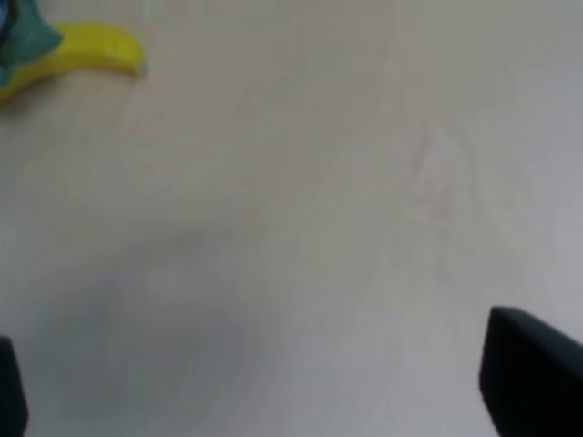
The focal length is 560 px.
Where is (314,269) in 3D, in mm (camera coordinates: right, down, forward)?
(12, 26, 367)

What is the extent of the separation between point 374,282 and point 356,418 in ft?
0.279

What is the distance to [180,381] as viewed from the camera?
33.7 cm

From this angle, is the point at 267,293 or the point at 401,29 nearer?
the point at 267,293

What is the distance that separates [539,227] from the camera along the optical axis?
38.1 cm

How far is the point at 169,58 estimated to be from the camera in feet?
1.428

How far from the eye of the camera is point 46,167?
397 millimetres

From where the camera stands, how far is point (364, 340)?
34.8cm

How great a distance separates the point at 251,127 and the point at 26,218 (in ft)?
0.546

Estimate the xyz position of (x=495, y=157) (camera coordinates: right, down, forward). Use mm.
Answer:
(142, -52, 403)

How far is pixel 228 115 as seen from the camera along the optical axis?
0.414m

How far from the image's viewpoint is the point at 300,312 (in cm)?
35.5

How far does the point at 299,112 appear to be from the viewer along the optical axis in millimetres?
415

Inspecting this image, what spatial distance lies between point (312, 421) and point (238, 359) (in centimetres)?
5.8

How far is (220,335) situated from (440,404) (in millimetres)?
138

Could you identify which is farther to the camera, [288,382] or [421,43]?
[421,43]

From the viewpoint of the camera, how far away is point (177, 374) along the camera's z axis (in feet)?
1.112

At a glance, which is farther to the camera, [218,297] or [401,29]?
[401,29]

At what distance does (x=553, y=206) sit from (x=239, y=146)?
0.223 metres

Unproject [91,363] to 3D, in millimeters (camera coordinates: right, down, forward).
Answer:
(-124, 81, 341)

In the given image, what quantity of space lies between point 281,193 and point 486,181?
145 mm
